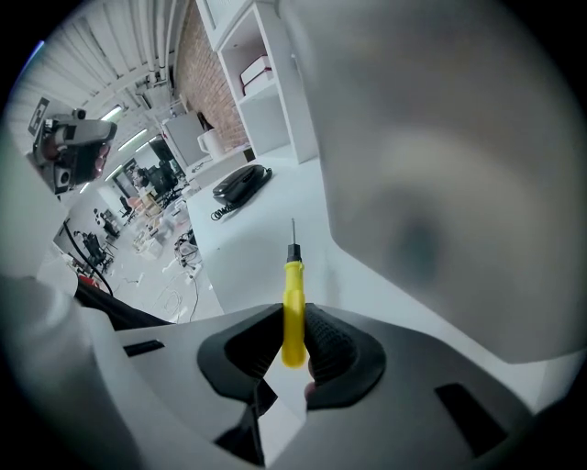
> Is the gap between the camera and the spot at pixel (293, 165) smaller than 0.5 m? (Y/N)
Y
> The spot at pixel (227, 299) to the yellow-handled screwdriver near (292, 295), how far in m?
0.112 m
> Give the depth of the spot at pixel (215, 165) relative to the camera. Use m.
0.958 m
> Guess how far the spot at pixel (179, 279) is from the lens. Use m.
1.224 m
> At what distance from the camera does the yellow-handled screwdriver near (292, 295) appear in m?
0.109 m
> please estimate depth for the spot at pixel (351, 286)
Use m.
0.144 m
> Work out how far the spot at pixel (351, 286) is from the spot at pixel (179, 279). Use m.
1.747 m
